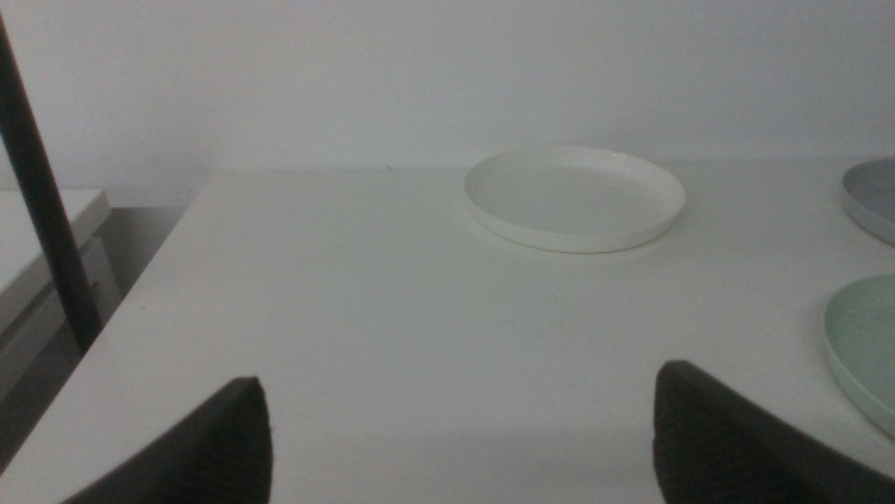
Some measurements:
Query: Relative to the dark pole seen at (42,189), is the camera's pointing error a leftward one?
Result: no
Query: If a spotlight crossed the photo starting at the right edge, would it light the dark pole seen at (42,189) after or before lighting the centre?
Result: after
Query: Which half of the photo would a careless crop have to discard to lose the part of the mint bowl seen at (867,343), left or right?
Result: right
